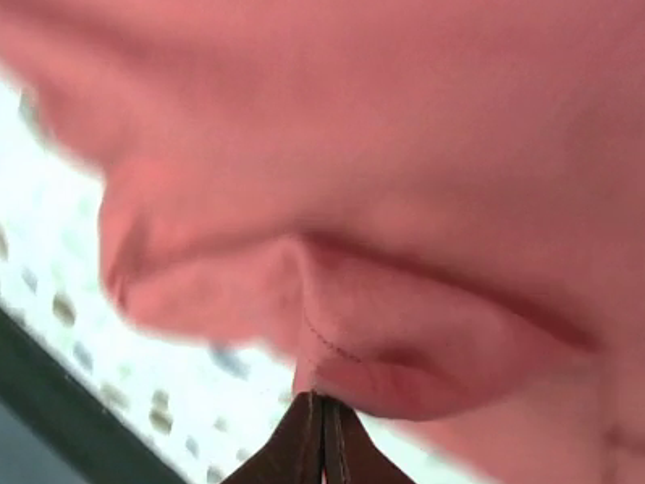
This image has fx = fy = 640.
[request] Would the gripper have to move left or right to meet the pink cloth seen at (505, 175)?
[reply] right
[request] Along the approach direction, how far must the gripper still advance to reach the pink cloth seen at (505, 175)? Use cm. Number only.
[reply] 2.8
